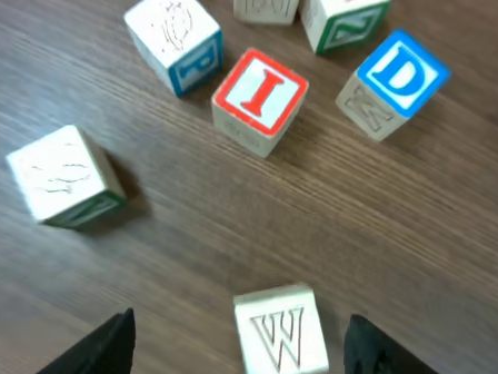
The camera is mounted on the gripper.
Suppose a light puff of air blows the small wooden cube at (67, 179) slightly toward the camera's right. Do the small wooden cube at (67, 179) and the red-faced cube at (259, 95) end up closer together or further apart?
Closer together
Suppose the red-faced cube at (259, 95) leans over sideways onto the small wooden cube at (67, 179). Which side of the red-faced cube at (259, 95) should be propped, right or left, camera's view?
Left
